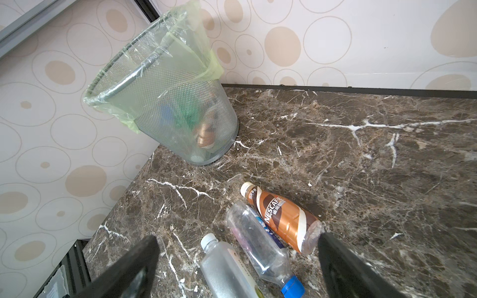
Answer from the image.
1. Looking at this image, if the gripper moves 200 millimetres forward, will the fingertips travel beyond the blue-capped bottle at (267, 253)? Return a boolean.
True
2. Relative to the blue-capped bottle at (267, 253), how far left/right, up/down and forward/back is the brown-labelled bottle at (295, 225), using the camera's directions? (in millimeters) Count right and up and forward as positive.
42, 45, -7
